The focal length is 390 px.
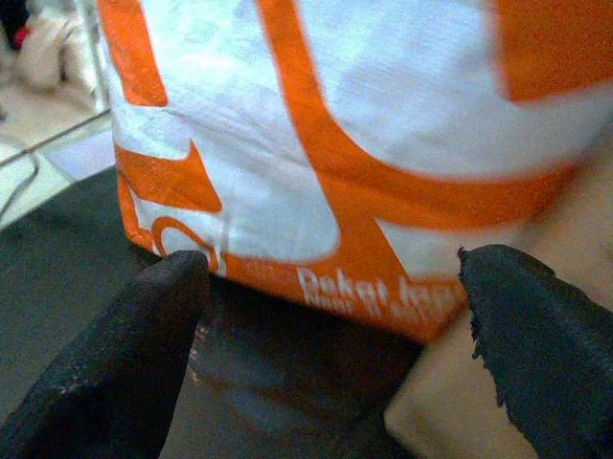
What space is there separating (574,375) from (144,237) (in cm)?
28.1

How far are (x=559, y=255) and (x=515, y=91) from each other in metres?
0.060

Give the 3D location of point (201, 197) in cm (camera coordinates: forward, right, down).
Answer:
(22.9, -6.2, -1.7)

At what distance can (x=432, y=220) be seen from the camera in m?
0.184

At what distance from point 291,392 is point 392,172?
157 millimetres

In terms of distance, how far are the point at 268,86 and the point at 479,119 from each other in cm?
8.9

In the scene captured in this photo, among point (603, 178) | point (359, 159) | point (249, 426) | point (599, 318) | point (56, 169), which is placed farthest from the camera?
point (56, 169)

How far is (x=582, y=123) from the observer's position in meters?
0.147

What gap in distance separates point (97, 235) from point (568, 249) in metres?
0.313

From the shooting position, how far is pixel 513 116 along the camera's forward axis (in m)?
0.144

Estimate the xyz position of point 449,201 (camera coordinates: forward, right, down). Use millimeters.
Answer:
(175, 65, -11)

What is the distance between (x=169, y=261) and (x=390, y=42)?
0.111 m

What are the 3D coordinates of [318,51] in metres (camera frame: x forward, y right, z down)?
(0.155, 0.005, -0.070)

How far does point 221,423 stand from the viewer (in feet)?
0.744

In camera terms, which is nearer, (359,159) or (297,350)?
(359,159)

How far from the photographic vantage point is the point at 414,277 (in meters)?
0.211

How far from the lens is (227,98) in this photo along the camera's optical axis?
0.607 ft

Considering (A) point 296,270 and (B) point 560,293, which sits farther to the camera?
(A) point 296,270

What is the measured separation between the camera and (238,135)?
0.634 feet

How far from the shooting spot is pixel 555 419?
68 millimetres

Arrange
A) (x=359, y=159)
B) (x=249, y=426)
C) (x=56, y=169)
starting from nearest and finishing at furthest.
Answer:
(x=359, y=159)
(x=249, y=426)
(x=56, y=169)

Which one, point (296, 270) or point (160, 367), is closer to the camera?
point (160, 367)

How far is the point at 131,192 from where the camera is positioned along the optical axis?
0.280 metres
